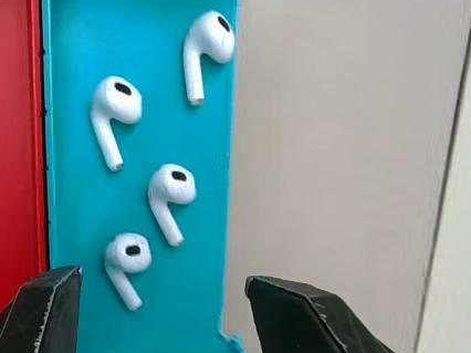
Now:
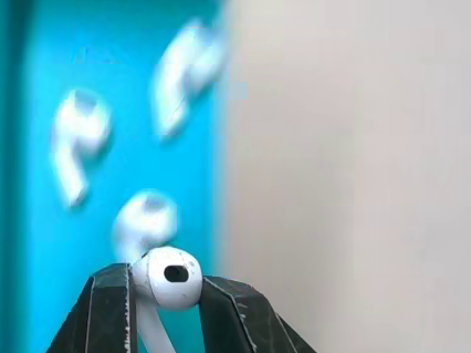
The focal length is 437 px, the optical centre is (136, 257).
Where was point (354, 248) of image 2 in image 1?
hidden
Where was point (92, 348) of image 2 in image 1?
on the gripper
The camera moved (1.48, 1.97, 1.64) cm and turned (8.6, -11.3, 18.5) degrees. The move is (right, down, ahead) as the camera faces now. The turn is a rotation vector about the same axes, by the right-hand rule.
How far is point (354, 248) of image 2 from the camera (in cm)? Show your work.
In image 1: hidden, so can't triangulate
Depth ≈ 15.9 cm
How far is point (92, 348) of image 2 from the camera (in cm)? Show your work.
In image 1: it moves with the camera, so can't triangulate
Depth ≈ 6.7 cm
